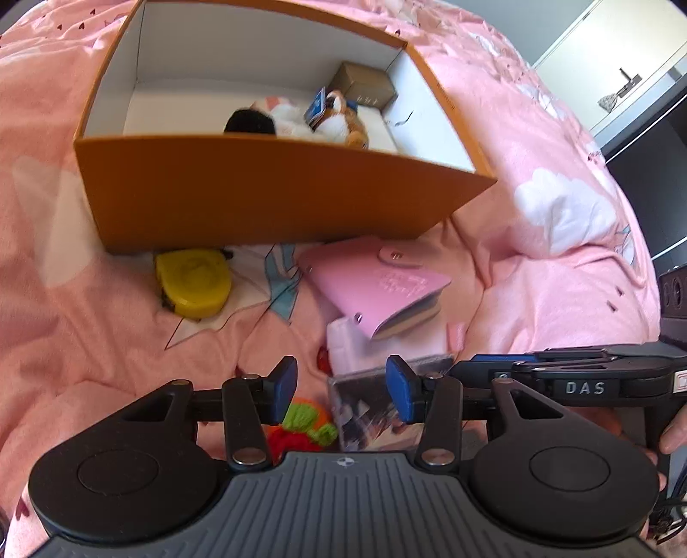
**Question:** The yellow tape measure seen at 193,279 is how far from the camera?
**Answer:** Approx. 20.2 centimeters.

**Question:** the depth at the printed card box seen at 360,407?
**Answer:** Approx. 19.1 centimeters.

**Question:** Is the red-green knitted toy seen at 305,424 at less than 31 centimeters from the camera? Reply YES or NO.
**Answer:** YES.

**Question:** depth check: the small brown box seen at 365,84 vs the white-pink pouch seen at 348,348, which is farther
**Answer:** The small brown box.

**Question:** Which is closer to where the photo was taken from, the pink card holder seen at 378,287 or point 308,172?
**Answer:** Point 308,172.

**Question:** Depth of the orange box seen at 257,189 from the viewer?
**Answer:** Approx. 17.6 centimeters.

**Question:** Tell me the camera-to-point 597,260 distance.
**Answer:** Approx. 30.3 centimeters.

